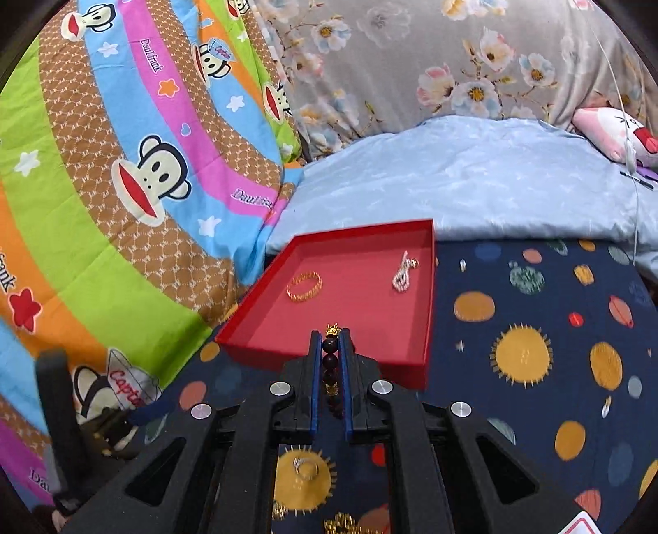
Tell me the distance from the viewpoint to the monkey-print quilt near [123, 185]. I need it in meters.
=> The monkey-print quilt near [123, 185] has a depth from the camera of 0.365 m.
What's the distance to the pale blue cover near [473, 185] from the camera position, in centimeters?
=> Looking through the camera, the pale blue cover near [473, 185] is about 42.6 cm away.
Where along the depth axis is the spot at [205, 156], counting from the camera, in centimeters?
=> The spot at [205, 156] lies at roughly 55.5 cm from the camera.
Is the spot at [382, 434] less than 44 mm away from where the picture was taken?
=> no
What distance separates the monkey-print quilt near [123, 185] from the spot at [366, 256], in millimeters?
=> The spot at [366, 256] lies at a distance from the monkey-print quilt near [123, 185] of about 504 mm.
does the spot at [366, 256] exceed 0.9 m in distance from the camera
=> no
